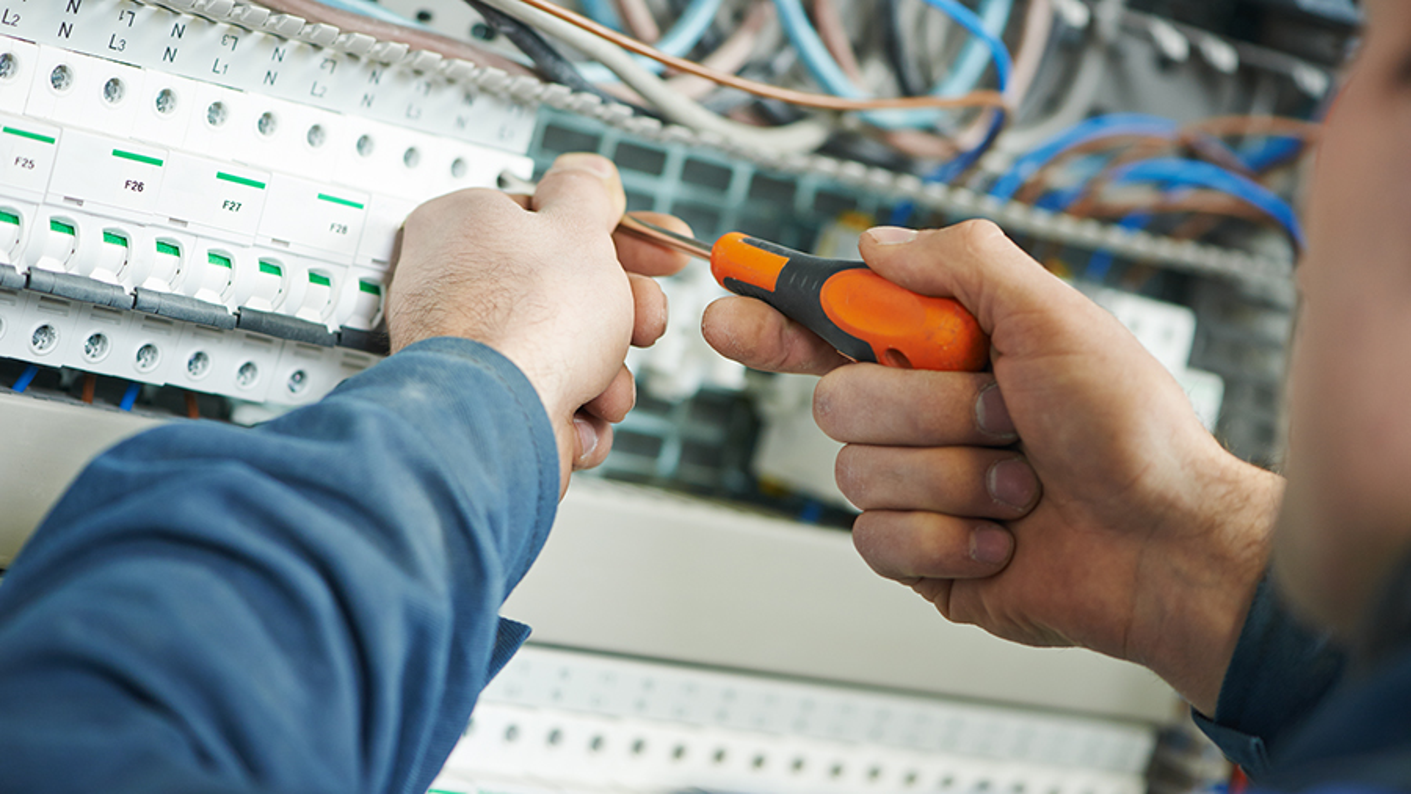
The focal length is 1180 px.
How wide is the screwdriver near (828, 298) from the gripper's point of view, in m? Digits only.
0.027
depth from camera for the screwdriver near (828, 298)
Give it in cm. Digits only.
39.7
